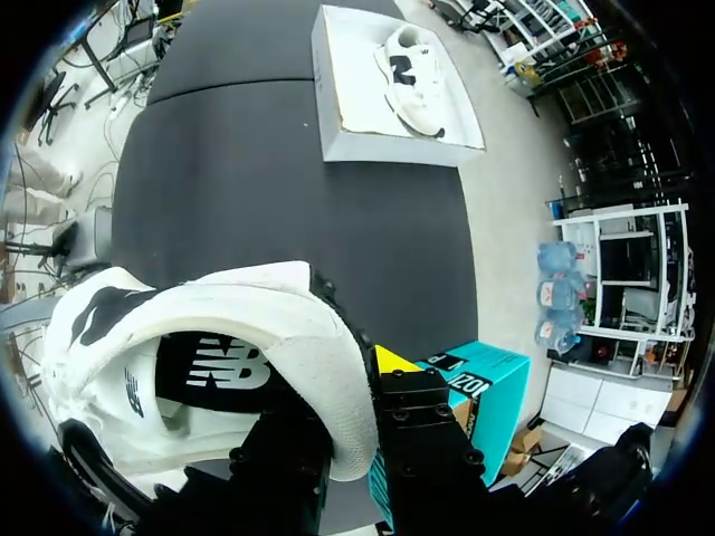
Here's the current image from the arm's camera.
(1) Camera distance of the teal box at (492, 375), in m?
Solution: 0.303 m
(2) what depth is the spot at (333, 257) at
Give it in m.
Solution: 0.371 m
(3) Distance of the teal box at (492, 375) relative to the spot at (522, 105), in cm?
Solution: 329.2 cm
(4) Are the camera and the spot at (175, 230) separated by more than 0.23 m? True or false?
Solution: true
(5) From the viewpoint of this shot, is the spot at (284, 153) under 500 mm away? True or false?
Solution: true
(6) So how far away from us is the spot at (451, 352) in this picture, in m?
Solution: 0.430 m
